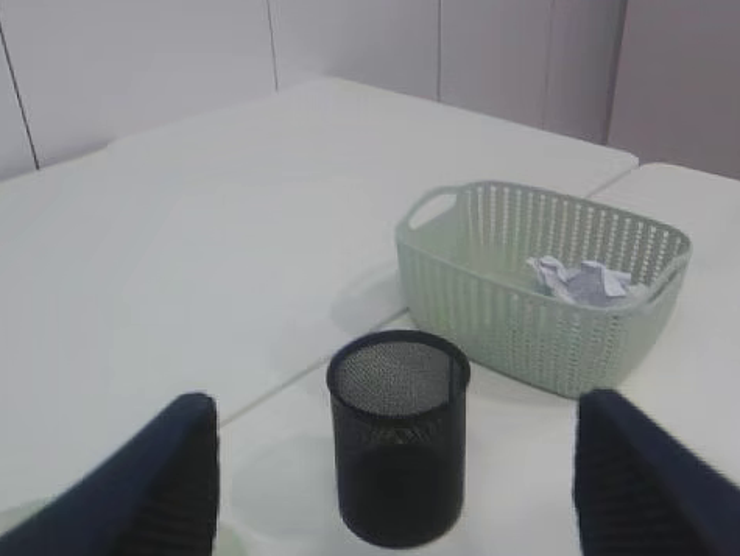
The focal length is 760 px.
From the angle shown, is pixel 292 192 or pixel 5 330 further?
pixel 292 192

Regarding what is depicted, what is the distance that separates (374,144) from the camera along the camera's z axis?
39.49 inches

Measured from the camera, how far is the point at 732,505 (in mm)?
85

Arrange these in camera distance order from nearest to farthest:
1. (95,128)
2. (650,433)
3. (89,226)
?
(650,433), (89,226), (95,128)

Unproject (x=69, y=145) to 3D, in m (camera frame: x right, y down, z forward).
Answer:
(-0.391, -0.173, 1.001)

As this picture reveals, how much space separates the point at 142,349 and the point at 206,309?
0.069 m

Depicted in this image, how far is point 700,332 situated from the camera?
623 millimetres

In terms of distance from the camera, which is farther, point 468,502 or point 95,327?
point 95,327

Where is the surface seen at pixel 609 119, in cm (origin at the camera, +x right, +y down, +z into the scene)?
(63.4, -42.0, 200.6)

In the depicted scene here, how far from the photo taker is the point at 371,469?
43.0cm

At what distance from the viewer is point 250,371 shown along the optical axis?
0.605 meters

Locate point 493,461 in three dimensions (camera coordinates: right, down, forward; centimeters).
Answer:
(8.1, 12.1, 51.1)

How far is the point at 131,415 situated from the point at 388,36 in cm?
94.2

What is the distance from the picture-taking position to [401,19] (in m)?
1.328

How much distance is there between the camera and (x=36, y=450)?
0.541 metres

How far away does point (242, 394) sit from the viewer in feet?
1.909

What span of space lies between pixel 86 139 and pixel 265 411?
0.611m

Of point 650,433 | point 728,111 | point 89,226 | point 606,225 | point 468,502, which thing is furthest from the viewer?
point 728,111

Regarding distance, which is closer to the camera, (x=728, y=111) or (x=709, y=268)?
(x=709, y=268)

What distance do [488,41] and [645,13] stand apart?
0.540m

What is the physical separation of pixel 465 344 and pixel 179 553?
50.4 centimetres

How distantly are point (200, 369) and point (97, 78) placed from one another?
21.65 inches

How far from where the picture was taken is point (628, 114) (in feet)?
6.452
